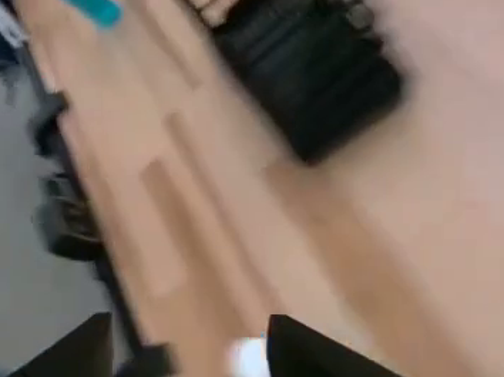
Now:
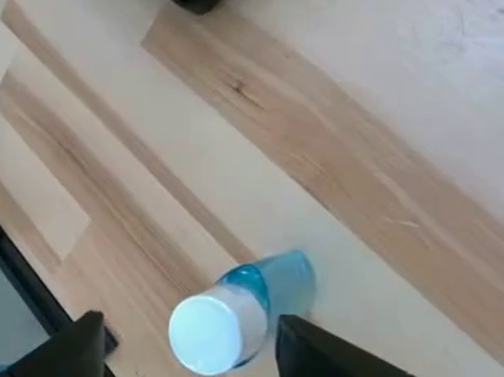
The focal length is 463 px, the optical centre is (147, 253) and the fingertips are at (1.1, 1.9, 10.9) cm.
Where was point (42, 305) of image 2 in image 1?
[129, 327]
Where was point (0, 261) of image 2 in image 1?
[110, 285]
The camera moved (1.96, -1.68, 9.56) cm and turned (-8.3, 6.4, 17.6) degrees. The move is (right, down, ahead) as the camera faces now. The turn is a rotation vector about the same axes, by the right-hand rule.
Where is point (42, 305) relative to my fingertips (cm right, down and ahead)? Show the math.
Same point in image 1: (129, 327)
Lens distortion: small
With the camera's turn undone = (129, 327) rotated by (8.3, -6.4, -17.6) degrees = (91, 270)
Disparity in x = 91 − 42 = 49 px
Pixels from centre = 91 − 147 = -56 px
Depth = (focal length × move right − pixels from centre × move ahead) / disparity = (463 × 1.96 − (-56) × 9.56) / 49 = (907.48 − (-535.36)) / 49 = 1442.84 / 49 = 29.4 cm
Right of the camera = (x − centre x) × depth / focal length = (42 − 147) × 29.4 / 463 = -6.7 cm
Down from the camera = (y − centre y) × depth / focal length = (305 − 253) × 29.4 / 463 = 3.3 cm
From the fingertips = (right, down, depth) − fingertips = (-6.7, 3.3, 29.4) − (1.1, 1.9, 10.9) = (-7.8, 1.4, 18.5) cm
Between the fingers? no
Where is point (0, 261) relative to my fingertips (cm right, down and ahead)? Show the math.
Same point in image 1: (110, 285)
Lens distortion: small
With the camera's turn undone = (110, 285) rotated by (8.3, -6.4, -17.6) degrees = (59, 237)
Disparity in x = 59 − 0 = 59 px
Pixels from centre = 59 − 147 = -88 px
Depth = (focal length × move right − pixels from centre × move ahead) / disparity = (463 × 1.96 − (-88) × 9.56) / 59 = (907.48 − (-841.28)) / 59 = 1748.76 / 59 = 29.6 cm
Right of the camera = (x − centre x) × depth / focal length = (0 − 147) × 29.6 / 463 = -9.4 cm
Down from the camera = (y − centre y) × depth / focal length = (261 − 253) × 29.6 / 463 = 0.5 cm
From the fingertips = (right, down, depth) − fingertips = (-9.4, 0.5, 29.6) − (1.1, 1.9, 10.9) = (-10.5, -1.4, 18.7) cm
Between the fingers? no
